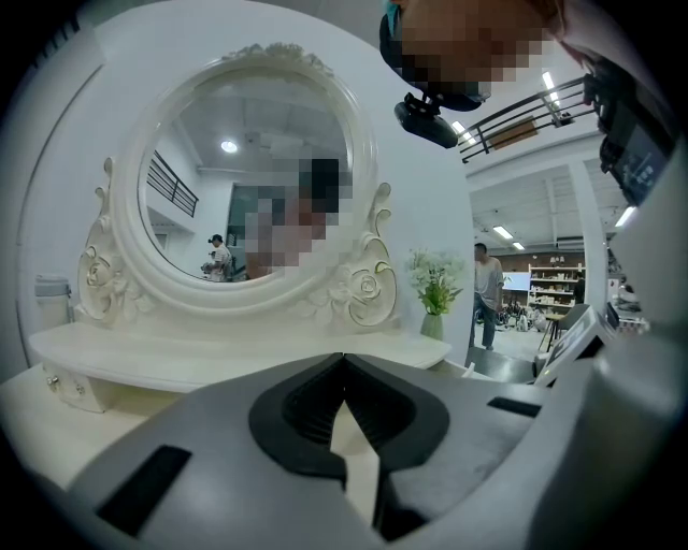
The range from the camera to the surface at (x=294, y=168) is twenty-eight centimetres.
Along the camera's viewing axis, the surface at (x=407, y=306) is forty centimetres out.
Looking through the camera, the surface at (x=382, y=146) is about thirty-seven centimetres away.
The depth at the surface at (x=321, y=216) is twenty-eight centimetres.
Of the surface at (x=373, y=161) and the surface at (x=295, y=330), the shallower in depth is the surface at (x=295, y=330).
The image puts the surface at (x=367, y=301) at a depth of thirty centimetres.
